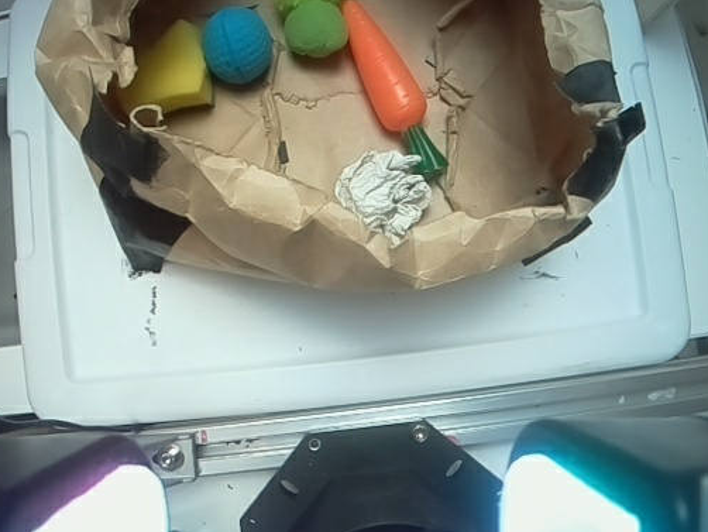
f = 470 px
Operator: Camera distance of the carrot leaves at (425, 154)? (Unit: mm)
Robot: 276 millimetres
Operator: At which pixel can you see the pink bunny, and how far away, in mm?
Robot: not in frame
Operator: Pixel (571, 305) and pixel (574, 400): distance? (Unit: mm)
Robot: 57 millimetres
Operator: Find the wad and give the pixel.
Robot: (385, 189)
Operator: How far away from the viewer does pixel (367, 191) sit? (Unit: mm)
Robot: 259 millimetres
